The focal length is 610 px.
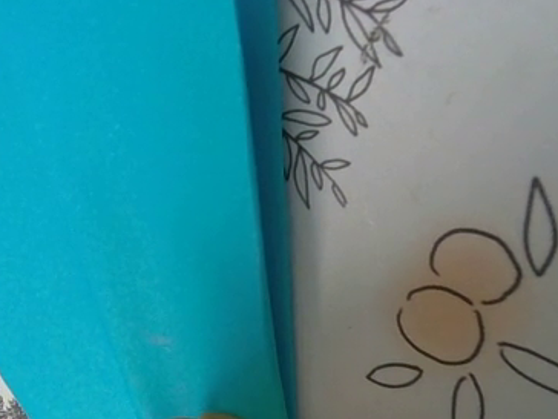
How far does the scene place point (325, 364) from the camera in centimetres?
7.9

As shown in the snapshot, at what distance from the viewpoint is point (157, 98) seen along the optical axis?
82mm

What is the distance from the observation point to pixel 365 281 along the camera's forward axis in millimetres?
73

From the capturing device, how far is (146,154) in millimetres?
84

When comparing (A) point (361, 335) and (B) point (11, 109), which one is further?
(B) point (11, 109)

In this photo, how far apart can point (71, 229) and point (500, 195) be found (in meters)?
0.07

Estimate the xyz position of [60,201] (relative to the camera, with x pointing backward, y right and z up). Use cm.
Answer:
(-10.0, -3.8, 0.1)

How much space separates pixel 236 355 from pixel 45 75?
2.11 inches

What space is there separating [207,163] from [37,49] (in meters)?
0.04

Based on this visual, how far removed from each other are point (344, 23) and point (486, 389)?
43mm

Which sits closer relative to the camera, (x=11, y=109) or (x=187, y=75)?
(x=187, y=75)

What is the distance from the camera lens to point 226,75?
7.4cm

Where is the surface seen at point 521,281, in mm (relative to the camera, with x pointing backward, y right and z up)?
(-64, 24, -7)

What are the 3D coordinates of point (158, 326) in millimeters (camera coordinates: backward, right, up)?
(-91, -19, -18)

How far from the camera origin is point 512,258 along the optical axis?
0.06 meters

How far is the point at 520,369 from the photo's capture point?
0.217 feet

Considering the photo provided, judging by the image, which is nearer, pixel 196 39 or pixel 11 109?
pixel 196 39

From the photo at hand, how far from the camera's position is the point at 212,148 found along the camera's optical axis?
0.08 m

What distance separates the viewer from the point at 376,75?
6.7cm

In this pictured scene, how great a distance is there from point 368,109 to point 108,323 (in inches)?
2.26
